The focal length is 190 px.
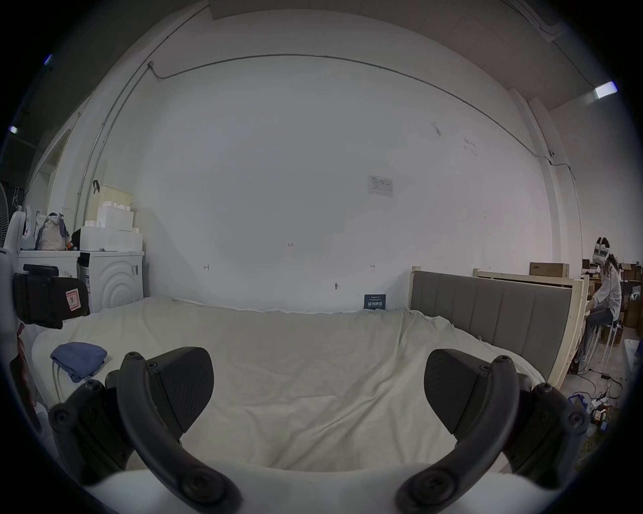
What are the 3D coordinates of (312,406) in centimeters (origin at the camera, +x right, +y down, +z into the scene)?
(-2.2, 37.6, 38.3)

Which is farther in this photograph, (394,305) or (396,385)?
(394,305)

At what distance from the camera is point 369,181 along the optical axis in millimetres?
1404

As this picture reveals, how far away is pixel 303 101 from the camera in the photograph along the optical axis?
4.386 feet

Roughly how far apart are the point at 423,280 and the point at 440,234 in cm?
58.5

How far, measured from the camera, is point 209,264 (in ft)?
4.15

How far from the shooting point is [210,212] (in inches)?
49.91

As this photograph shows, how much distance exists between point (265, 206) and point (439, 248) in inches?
58.65

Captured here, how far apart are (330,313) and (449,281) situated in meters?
0.77

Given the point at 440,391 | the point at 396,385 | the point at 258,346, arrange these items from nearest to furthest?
1. the point at 440,391
2. the point at 396,385
3. the point at 258,346

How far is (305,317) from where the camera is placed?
1.10 m

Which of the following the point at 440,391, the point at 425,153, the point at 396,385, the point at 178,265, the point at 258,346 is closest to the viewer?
the point at 440,391

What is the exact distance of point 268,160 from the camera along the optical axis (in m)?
1.31

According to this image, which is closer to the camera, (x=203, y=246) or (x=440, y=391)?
(x=440, y=391)

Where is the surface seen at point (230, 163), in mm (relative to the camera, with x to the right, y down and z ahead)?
(-719, -749, 1281)

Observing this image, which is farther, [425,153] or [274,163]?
[425,153]

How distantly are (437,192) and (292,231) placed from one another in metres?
1.34

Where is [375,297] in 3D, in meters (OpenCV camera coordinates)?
(0.410, 0.310, 1.400)

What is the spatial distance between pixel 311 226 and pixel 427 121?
1.73 m

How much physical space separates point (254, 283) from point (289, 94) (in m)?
1.71

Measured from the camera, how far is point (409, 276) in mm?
1421

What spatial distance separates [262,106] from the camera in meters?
1.30

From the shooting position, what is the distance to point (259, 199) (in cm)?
131.0
